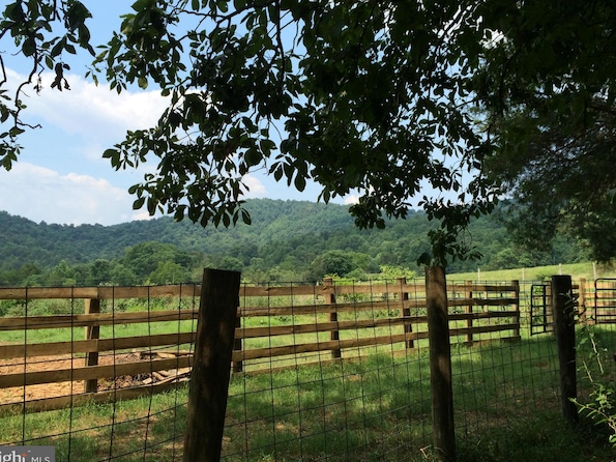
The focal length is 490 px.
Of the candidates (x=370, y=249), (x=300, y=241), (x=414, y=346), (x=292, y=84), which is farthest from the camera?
(x=300, y=241)

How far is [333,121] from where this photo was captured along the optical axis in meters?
3.57

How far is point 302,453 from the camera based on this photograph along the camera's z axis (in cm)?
412

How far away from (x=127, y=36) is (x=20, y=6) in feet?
1.61

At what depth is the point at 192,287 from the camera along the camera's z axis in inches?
229

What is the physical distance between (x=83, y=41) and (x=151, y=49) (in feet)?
1.04

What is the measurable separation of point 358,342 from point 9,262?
4856 cm

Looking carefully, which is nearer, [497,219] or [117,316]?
[117,316]

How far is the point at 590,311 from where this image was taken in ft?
54.3

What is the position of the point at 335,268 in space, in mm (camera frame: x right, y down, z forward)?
(2497, 3377, 44381)

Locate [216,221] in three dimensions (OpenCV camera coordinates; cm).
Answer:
(-49, -5, 266)

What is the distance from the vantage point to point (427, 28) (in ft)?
7.83

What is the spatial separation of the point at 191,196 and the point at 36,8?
3.64 ft

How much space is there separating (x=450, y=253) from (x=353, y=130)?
1442 mm

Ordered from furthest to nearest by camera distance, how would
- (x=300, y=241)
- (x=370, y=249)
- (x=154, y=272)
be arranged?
(x=300, y=241) > (x=370, y=249) > (x=154, y=272)

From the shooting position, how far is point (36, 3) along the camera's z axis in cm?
201

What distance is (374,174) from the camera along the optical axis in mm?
3868

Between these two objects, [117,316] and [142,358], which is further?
[142,358]

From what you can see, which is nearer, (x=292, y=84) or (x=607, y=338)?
(x=292, y=84)

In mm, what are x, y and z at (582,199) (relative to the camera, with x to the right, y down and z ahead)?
(5615, -648, 10155)

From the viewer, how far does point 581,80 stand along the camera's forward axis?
256 centimetres

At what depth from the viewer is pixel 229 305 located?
1.95m

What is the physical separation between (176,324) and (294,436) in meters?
6.94
